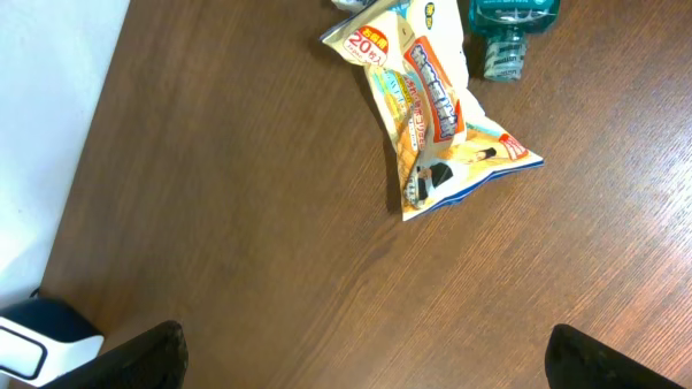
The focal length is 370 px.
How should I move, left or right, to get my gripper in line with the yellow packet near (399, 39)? Right.
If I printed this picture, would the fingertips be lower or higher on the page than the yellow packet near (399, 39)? Lower.
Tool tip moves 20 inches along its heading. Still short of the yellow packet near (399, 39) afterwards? No.
